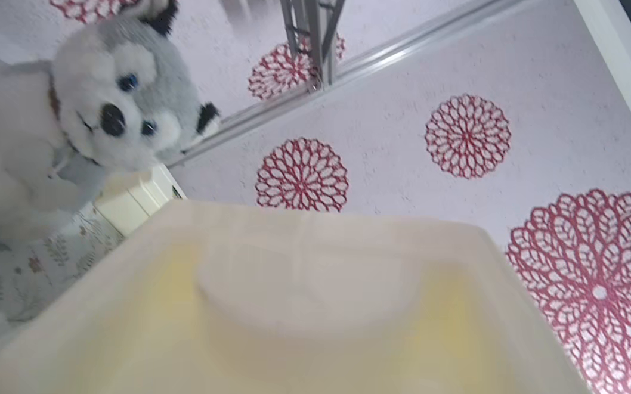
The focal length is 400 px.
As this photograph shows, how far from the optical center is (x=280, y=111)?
94.1 cm

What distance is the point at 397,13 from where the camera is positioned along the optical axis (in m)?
0.820

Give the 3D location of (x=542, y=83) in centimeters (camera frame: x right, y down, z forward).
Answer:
(47.2, -21.9, 91.6)

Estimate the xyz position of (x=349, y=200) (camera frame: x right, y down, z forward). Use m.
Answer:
(0.071, 0.011, 0.913)

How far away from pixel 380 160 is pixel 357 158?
52 mm

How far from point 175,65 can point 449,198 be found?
2.316 ft

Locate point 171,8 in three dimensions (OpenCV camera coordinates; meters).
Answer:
(-0.118, -0.142, 0.328)

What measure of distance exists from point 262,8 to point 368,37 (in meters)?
0.279

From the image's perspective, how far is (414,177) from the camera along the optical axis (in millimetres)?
908

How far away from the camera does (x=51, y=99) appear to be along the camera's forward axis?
0.307 meters

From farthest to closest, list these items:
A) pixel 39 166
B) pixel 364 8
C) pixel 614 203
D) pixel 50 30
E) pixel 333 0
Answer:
pixel 614 203, pixel 364 8, pixel 333 0, pixel 50 30, pixel 39 166

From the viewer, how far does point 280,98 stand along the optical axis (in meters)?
0.946

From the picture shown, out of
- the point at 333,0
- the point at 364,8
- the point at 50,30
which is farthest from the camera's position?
the point at 364,8

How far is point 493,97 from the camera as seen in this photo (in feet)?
3.018

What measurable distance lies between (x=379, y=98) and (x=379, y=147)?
0.107 meters

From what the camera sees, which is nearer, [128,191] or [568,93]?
[128,191]

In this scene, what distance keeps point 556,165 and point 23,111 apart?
929 mm

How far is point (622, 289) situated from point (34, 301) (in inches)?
39.28

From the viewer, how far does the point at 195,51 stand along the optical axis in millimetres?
678

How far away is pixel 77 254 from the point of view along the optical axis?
449 mm

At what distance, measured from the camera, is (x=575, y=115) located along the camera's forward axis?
0.899 metres

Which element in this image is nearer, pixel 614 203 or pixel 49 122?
pixel 49 122

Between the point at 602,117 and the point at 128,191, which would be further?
the point at 602,117
